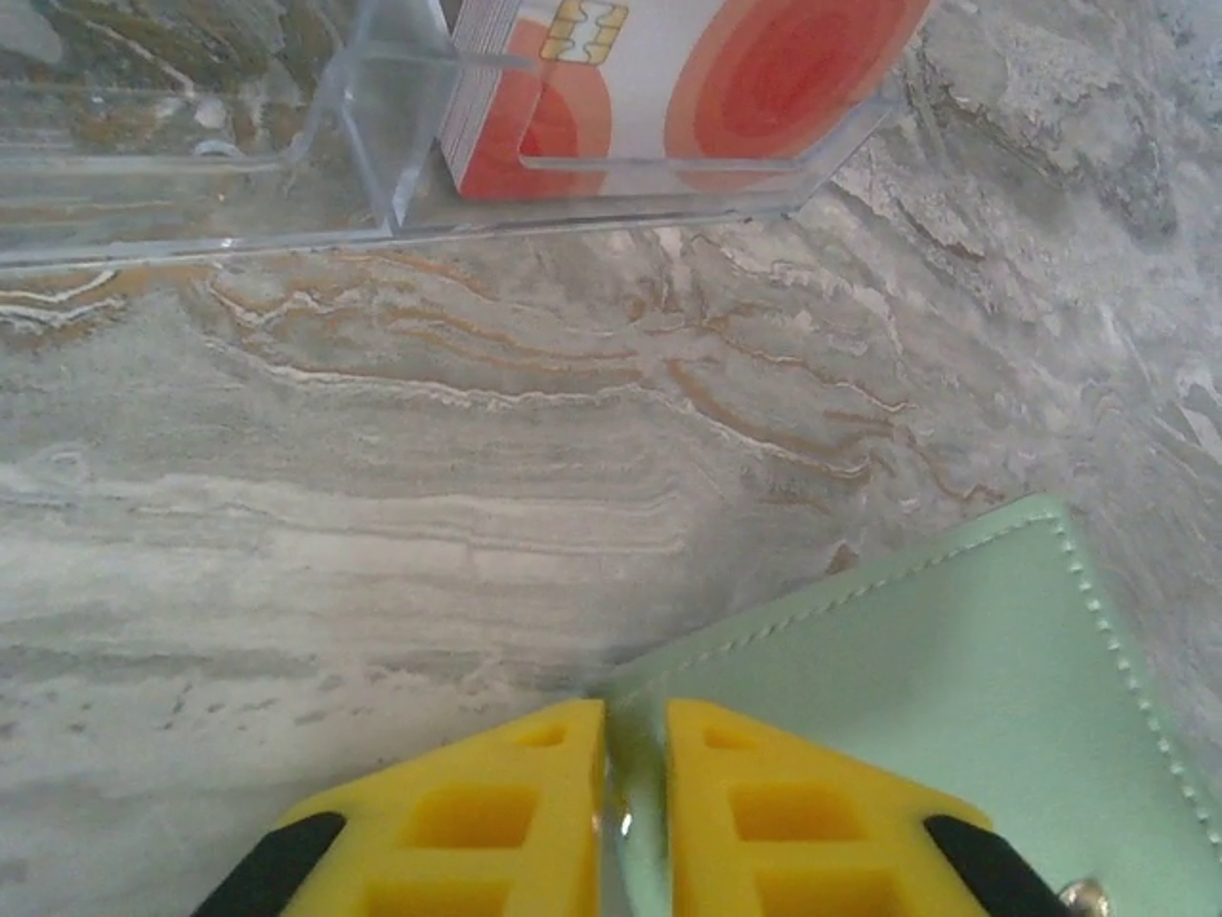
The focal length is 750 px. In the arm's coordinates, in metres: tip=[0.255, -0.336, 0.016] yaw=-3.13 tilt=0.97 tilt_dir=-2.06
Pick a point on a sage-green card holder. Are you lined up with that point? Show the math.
Sage-green card holder: pixel (969, 663)
Going straight down, the gripper lands at: (625, 741)
Error right in the picture ≈ 0.041 m
Error up in the picture ≈ 0.010 m
Picture right, in the arm's axes = (cos(yaw), sin(yaw)) = (cos(-3.13), sin(-3.13)) = (-1.000, -0.012)
Picture up, in the arm's axes = (-sin(yaw), cos(yaw)) = (0.012, -1.000)
Move = error right * picture right + error up * picture up = 0.041 * (-1.000, -0.012) + 0.010 * (0.012, -1.000) = (-0.041, -0.010) m
Goal = tip + move = (0.255, -0.336) + (-0.041, -0.010) = (0.214, -0.346) m
Length of the move = sqrt((-0.041)^2 + (-0.010)^2) = 0.042 m
Lined up (within 0.02 m)? 0.042 >= 0.02, so no
